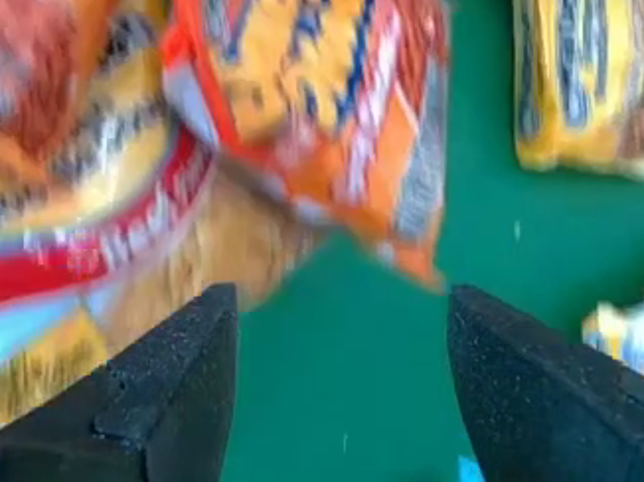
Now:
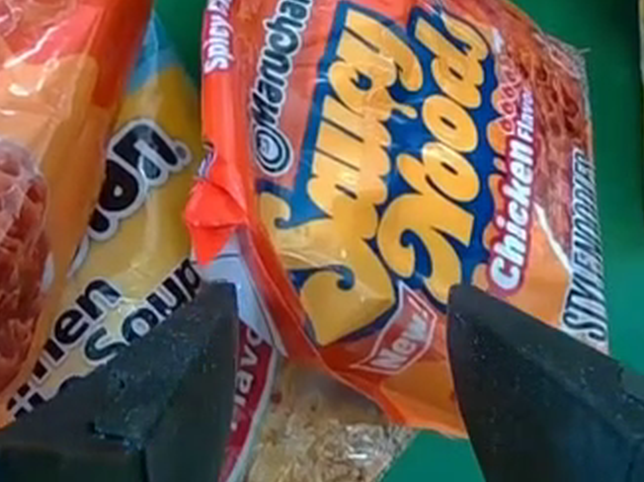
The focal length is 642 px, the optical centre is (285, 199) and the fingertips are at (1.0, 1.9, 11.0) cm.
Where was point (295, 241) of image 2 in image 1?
[229, 71]
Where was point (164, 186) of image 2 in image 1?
[145, 49]
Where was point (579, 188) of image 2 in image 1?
[431, 82]
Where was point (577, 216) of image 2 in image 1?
[427, 98]
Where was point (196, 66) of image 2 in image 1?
out of view
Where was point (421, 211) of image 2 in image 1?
[313, 69]
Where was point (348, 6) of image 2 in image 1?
out of view
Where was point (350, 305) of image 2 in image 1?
[262, 115]
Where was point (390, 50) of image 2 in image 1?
out of view
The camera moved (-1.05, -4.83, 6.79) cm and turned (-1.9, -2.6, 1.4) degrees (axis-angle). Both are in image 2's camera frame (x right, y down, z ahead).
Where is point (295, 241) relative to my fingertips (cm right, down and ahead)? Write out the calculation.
Same point in image 1: (229, 71)
Lens distortion: small
Without the rotation = (229, 71) rotated by (1.9, 2.6, -1.4) degrees = (255, 50)
Parallax in y = 50 − 241 = -191 px
Pixels from centre = 50 − 199 = -149 px
Depth = (focal length × move down − pixels from centre × move ahead) / parallax = (642 × (-4.83) − (-149) × 6.79) / (-191) = (-3100.86 − (-1011.71)) / (-191) = -2089.15 / (-191) = 10.9 cm
Right of the camera = (x − centre x) × depth / focal length = (295 − 285) × 10.9 / 642 = 0.2 cm
Down from the camera = (y − centre y) × depth / focal length = (241 − 199) × 10.9 / 642 = 0.7 cm
Offset = (right, down, depth) − fingertips = (0.2, 0.7, 10.9) − (1.0, 1.9, 11.0) = (-0.8, -1.2, -0.1) cm
Would closing now pinch that exact spot? maybe
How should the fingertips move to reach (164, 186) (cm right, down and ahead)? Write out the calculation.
Same point in image 1: (145, 49)
Lens distortion: small
Without the rotation = (145, 49) rotated by (1.9, 2.6, -1.4) degrees = (170, 31)
Parallax in y = 31 − 186 = -155 px
Pixels from centre = 31 − 199 = -168 px
Depth = (focal length × move down − pixels from centre × move ahead) / parallax = (642 × (-4.83) − (-168) × 6.79) / (-155) = (-3100.86 − (-1140.72)) / (-155) = -1960.14 / (-155) = 12.6 cm
Right of the camera = (x − centre x) × depth / focal length = (164 − 285) × 12.6 / 642 = -2.4 cm
Down from the camera = (y − centre y) × depth / focal length = (186 − 199) × 12.6 / 642 = -0.3 cm
Offset = (right, down, depth) − fingertips = (-2.4, -0.3, 12.6) − (1.0, 1.9, 11.0) = (-3.4, -2.2, 1.6) cm
Would closing now pinch that exact spot? no
